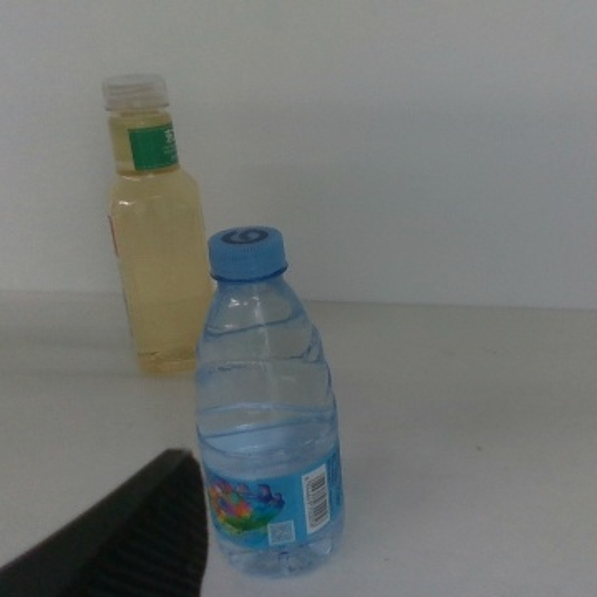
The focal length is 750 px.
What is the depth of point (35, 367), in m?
0.564
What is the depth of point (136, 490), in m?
0.099
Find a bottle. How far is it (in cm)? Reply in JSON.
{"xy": [262, 375], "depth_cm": 31.8}
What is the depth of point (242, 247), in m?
0.299
